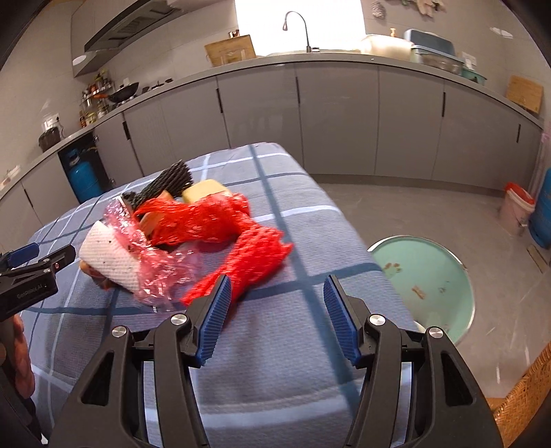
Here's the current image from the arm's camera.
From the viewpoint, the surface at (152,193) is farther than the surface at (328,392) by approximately 0.14 metres.
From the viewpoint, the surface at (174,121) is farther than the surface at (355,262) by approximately 0.93 metres.
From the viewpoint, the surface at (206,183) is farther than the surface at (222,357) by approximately 0.15 metres.
